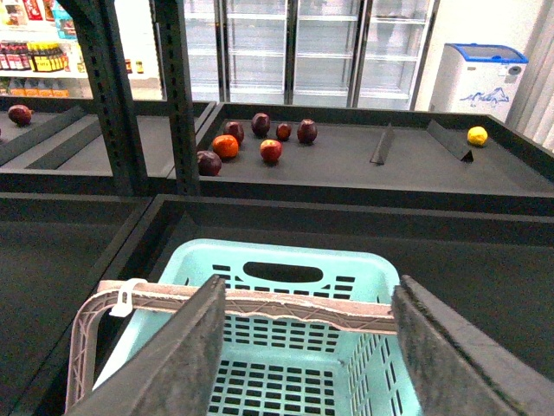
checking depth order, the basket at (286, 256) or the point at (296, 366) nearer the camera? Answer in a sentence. Checking the basket at (286, 256) against the point at (296, 366), the one with less depth is the basket at (286, 256).
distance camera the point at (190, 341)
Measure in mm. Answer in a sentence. Looking through the camera, the point at (190, 341) is about 73mm away.
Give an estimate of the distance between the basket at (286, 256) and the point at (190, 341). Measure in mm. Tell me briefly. The basket at (286, 256) and the point at (190, 341) are 379mm apart.
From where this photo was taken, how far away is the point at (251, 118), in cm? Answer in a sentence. The camera sees the point at (251, 118) at a depth of 157.6cm.
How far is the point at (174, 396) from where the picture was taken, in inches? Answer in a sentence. In this image, the depth of the point at (174, 396) is roughly 2.6in.
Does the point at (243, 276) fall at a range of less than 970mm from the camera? Yes
